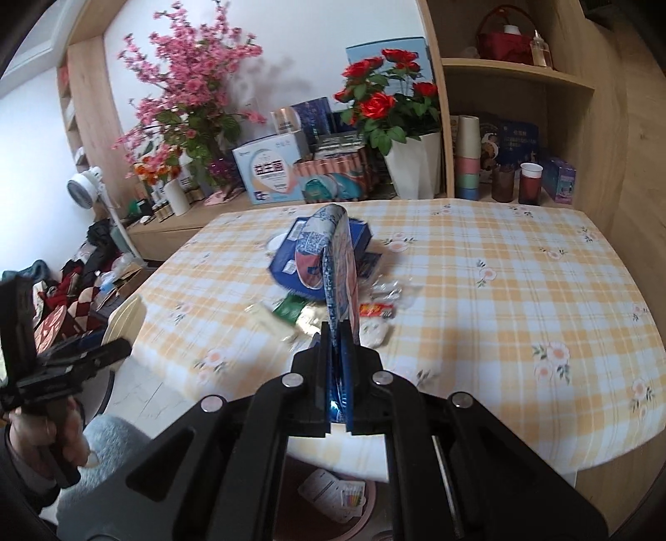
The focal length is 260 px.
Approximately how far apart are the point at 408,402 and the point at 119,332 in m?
0.232

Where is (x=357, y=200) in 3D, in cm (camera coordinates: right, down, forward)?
(6.6, -18.5, 70.0)

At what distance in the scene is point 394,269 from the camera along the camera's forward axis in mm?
423

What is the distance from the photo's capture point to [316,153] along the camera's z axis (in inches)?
31.53

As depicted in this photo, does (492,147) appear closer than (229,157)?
Yes

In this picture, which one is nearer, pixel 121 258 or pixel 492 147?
pixel 492 147

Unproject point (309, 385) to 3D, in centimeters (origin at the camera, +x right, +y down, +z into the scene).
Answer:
(-0.8, 3.8, 7.6)

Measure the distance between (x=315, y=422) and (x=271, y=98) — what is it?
3.915 feet

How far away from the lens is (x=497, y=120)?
1.859 feet

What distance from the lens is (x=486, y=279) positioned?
0.354 meters

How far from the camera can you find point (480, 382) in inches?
9.17

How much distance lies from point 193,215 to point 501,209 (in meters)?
1.249

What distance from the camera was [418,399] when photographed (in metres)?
0.063

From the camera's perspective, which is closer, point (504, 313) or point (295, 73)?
point (504, 313)

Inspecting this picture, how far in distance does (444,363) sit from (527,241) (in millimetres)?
327

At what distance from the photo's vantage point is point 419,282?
0.384m

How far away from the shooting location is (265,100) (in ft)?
3.086
